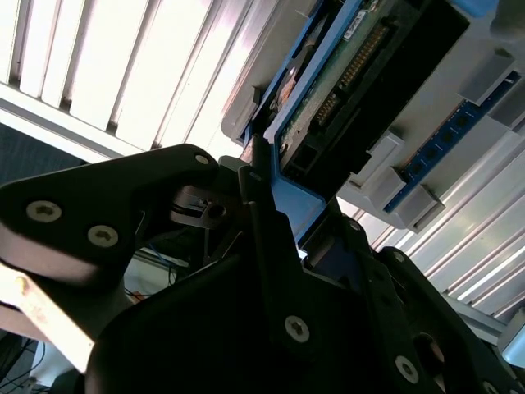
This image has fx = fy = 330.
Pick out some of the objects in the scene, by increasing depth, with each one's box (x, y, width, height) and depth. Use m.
1. blue plastic strip: [272, 145, 54, 96], 0.127 m
2. blue plastic strip: [384, 71, 137, 142], 0.242 m

